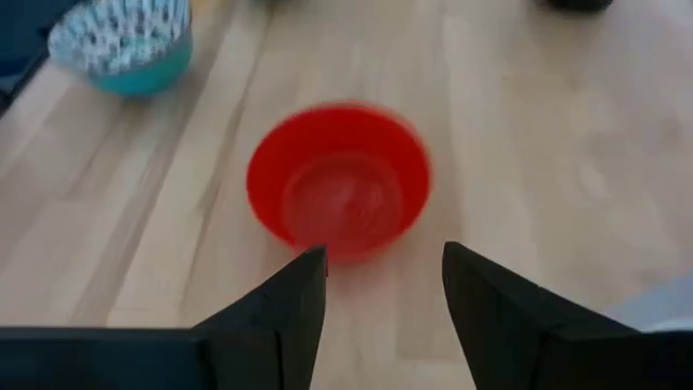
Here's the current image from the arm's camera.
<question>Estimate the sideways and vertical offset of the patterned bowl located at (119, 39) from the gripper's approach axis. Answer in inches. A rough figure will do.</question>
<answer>left 9 inches, up 3 inches</answer>
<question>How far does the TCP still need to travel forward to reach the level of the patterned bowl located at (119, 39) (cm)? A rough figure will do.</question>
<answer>27 centimetres</answer>
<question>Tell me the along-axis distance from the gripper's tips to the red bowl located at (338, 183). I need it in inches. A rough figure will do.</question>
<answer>6 inches</answer>
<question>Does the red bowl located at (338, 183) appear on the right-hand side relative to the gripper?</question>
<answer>no</answer>
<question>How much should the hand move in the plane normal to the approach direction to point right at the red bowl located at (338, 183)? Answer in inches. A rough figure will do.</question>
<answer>left 1 inch, down 1 inch</answer>
